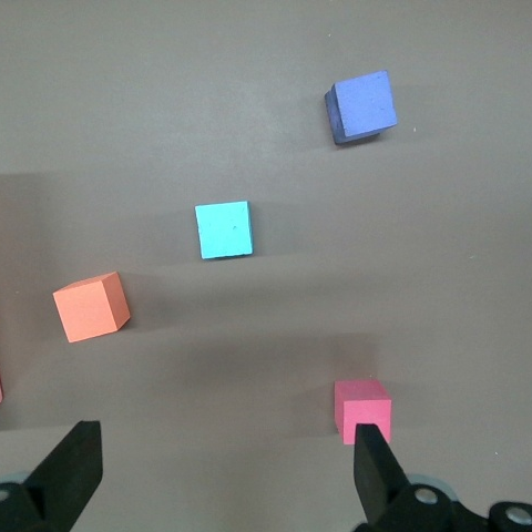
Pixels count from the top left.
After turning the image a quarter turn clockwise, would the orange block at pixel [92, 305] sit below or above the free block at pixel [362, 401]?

Above.

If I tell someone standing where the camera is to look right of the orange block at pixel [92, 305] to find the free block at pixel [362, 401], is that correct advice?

Yes.

